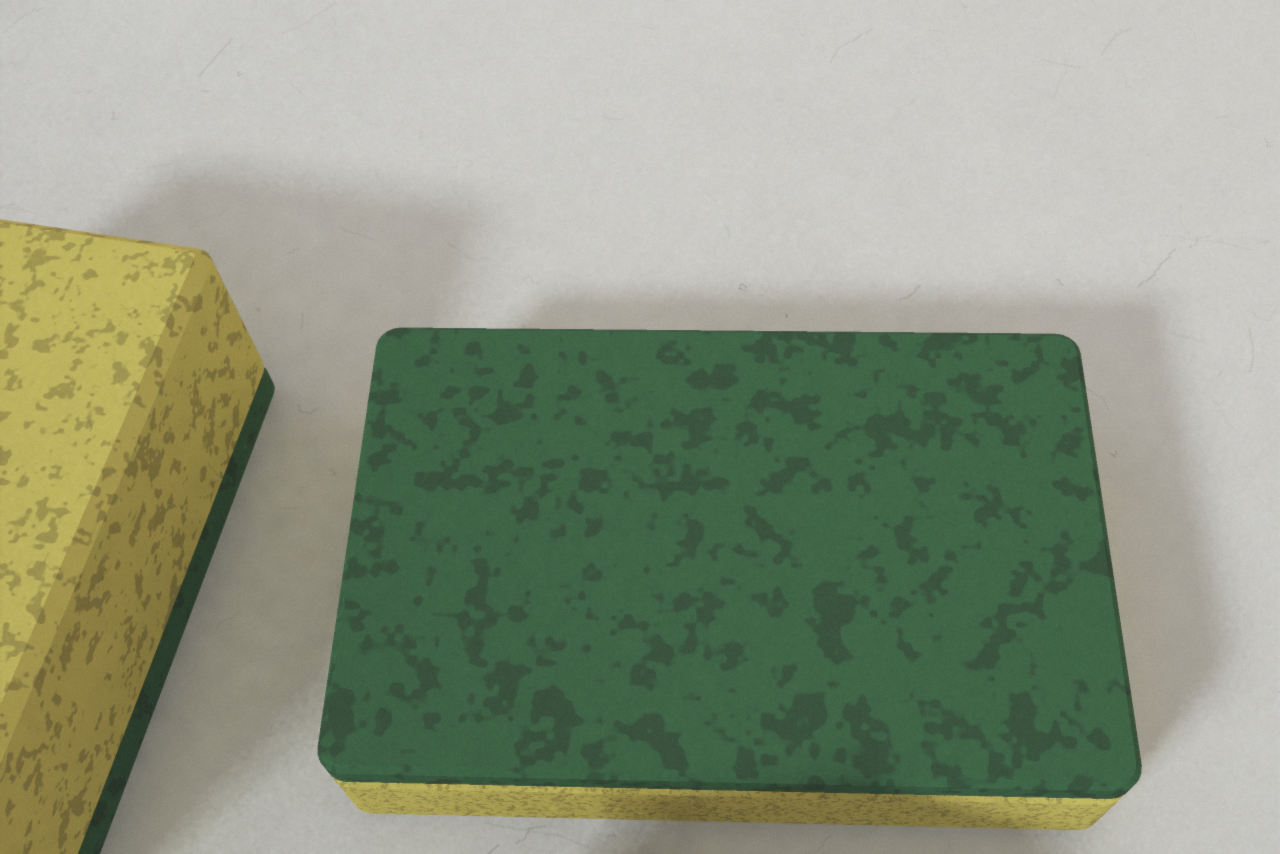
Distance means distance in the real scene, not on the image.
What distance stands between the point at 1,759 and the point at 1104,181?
8.13 inches

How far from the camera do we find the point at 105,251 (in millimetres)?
209

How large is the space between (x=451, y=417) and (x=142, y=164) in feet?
0.333

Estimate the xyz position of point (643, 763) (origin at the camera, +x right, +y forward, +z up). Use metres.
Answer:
(0.000, 0.184, -0.044)

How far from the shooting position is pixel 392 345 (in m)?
0.217

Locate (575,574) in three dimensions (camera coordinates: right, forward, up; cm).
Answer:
(-0.9, 19.7, -2.1)

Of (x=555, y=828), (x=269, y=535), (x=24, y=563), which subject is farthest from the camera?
(x=269, y=535)

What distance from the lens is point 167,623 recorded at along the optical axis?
8.48 inches

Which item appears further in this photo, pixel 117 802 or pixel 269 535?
pixel 269 535

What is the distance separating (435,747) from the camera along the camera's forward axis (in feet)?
0.609

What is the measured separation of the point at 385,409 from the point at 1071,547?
0.337 ft

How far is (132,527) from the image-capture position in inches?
7.76

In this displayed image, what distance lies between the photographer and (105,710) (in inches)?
7.79

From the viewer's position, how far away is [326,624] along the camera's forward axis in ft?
0.724

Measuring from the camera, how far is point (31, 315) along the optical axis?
20.3 cm

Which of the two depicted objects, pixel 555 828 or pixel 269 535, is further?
pixel 269 535

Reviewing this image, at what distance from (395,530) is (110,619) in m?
0.041

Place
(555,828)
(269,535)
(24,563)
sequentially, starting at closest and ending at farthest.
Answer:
(24,563)
(555,828)
(269,535)

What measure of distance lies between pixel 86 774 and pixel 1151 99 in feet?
0.727

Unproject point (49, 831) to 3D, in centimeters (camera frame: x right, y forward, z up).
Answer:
(-7.9, 18.7, -5.4)

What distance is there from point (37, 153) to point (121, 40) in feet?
0.104

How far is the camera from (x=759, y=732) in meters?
0.185
